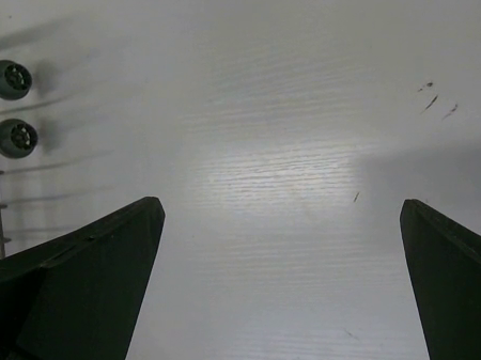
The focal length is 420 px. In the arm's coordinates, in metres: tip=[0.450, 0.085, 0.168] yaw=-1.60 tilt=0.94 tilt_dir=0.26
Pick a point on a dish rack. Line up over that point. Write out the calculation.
Dish rack: at (6, 78)
Going straight down, the gripper lands at: (367, 186)
Gap right in the picture ≈ -0.307 m
Gap up in the picture ≈ 0.087 m
Picture right, in the arm's axes = (cos(yaw), sin(yaw)) = (cos(-1.60), sin(-1.60)) = (-0.029, -1.000)
Picture up, in the arm's axes = (-sin(yaw), cos(yaw)) = (1.000, -0.029)
Move = gap right × picture right + gap up × picture up = -0.307 × (-0.029, -1.000) + 0.087 × (1.000, -0.029) = (0.096, 0.304) m
New position = tip + move = (0.450, 0.085) + (0.096, 0.304) = (0.546, 0.389) m
Length of the move = √(0.096² + 0.304²) = 0.319 m
Already lined up (within 0.02 m)? 0.319 ≥ 0.02, so no
